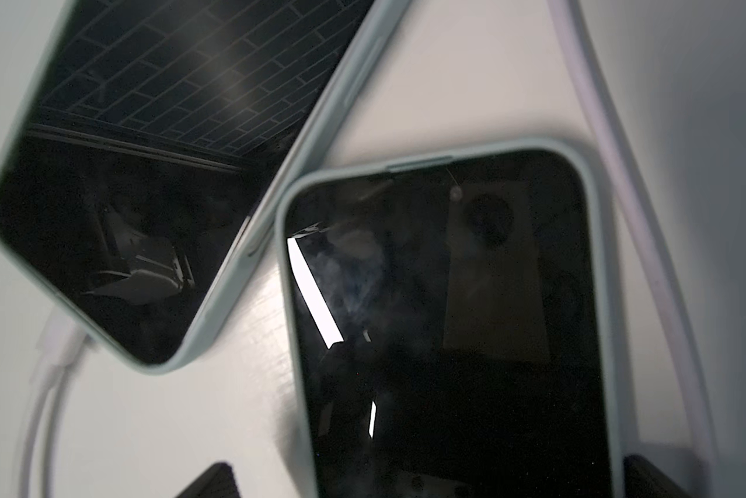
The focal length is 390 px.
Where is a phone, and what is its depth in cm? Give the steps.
Pixel: (440, 255)
Edges: (299, 395), (612, 357)
Size in pixels = sqrt((612 - 299)**2 + (395 - 357)**2) = 315 px
Real size ~ 7.5 cm
Distance from the camera = focal length * real size / size in pixels = 390 * 7.5 / 315 = 9.3 cm
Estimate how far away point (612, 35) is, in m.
0.09
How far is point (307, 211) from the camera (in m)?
0.10
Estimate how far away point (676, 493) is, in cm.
7.6
